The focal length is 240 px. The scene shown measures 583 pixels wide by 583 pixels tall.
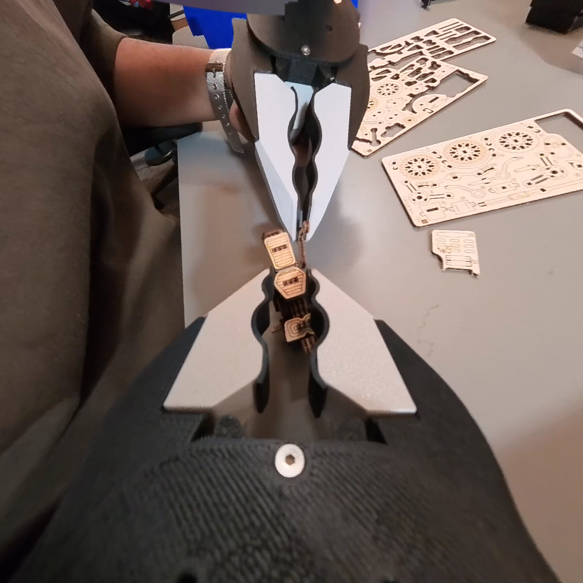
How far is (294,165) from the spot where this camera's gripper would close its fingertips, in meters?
0.066

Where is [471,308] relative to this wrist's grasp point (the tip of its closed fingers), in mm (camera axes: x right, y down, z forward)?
(118, 25, 7)

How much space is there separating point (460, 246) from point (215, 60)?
0.277 metres

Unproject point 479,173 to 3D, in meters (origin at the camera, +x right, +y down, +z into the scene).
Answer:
(0.159, -0.100, 0.206)

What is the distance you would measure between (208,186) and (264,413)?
0.790 ft

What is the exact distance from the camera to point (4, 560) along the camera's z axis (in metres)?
0.131

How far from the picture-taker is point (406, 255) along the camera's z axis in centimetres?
18.7

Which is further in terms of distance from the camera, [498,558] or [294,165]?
[294,165]

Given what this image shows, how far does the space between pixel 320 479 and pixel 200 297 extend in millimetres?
182

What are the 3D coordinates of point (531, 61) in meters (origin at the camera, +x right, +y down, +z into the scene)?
(0.258, -0.247, 0.263)

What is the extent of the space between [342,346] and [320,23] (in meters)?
0.198

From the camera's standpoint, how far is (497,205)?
189mm

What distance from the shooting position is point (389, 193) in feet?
0.719

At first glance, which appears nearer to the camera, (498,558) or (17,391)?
(498,558)

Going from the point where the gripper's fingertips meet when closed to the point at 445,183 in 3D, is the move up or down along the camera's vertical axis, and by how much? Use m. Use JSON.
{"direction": "up", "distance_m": 0.078}

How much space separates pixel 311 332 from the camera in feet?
0.463

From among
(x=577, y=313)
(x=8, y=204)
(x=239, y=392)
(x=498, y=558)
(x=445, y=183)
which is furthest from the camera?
(x=445, y=183)

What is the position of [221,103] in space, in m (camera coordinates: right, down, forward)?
(-0.070, -0.188, 0.245)

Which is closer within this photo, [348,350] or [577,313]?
[348,350]

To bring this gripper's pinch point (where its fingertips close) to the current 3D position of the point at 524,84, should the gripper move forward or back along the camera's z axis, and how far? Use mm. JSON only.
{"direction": "forward", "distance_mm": 96}

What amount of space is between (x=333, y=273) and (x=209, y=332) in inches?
4.95

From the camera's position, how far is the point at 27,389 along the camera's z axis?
12.4 cm

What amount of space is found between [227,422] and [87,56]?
39.6 cm

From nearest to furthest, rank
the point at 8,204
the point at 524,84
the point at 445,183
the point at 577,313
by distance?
the point at 8,204 → the point at 577,313 → the point at 445,183 → the point at 524,84

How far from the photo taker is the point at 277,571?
37mm

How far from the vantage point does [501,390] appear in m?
0.136

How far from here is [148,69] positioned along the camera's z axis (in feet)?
0.868
